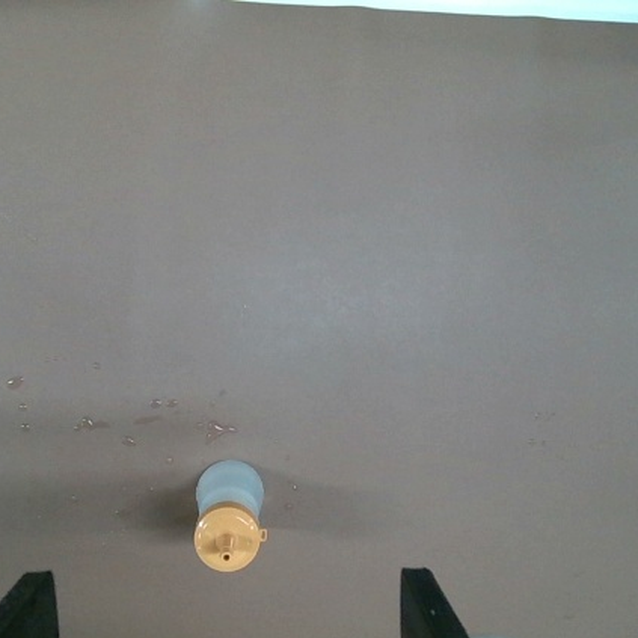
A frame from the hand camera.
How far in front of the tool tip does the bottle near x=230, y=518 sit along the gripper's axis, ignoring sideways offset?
28.8 centimeters
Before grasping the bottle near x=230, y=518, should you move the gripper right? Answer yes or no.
no
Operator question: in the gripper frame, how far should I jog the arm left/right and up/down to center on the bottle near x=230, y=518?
1.7 centimeters left, then 9.5 centimeters down
